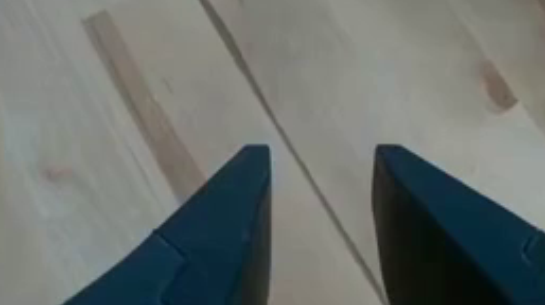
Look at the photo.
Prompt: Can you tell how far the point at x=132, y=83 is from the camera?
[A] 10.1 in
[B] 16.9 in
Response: A

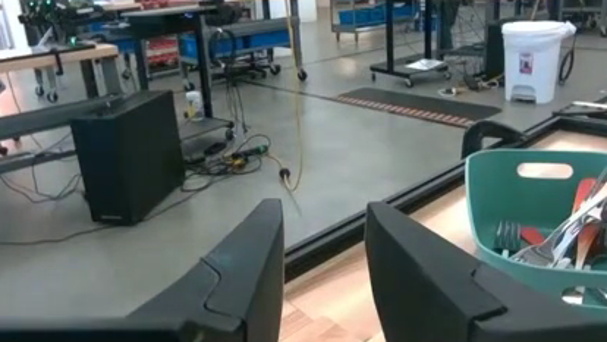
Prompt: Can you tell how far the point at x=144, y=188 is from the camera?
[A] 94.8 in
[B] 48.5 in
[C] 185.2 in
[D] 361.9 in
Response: A

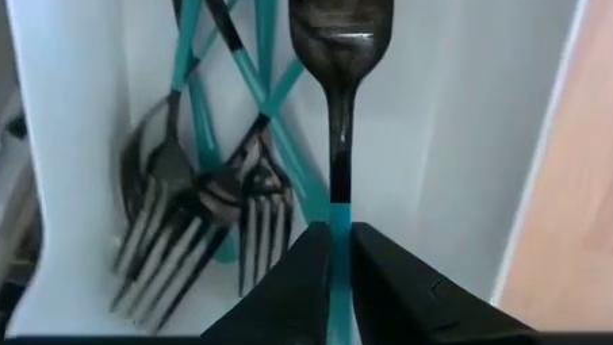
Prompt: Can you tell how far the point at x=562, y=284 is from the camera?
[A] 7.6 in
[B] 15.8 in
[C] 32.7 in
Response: A

